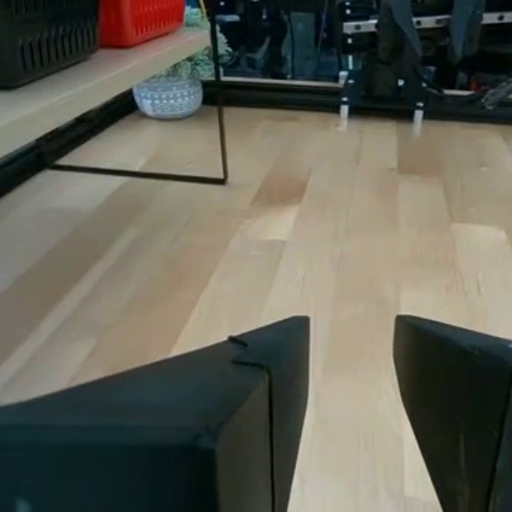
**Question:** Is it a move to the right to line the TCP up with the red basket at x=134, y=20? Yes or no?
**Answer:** No.

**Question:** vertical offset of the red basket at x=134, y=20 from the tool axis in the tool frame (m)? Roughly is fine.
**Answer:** 0.10m up.

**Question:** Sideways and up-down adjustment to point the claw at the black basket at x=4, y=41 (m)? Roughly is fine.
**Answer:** 0.15m left; 0.08m up.

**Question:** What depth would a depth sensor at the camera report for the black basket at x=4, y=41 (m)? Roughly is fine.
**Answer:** 0.21m.

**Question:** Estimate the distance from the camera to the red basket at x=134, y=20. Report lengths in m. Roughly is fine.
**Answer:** 0.30m.

